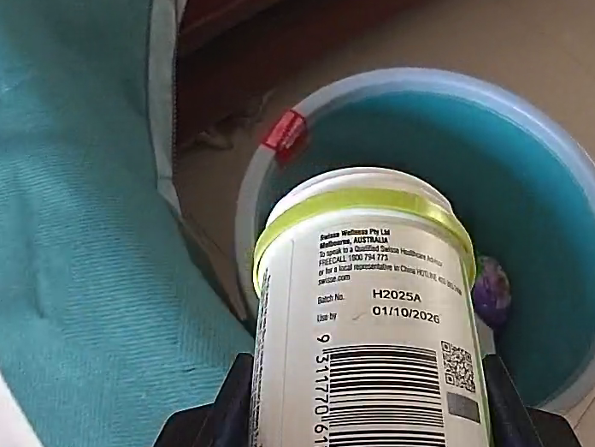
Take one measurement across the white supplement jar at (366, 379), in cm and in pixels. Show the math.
Actual size: about 4.4 cm
Edge pixels: (253, 379), (482, 379)
Size in pixels = 482 - 253 = 229 px
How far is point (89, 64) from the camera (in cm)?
36.5
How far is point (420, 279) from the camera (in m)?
0.10
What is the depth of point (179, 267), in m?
0.20
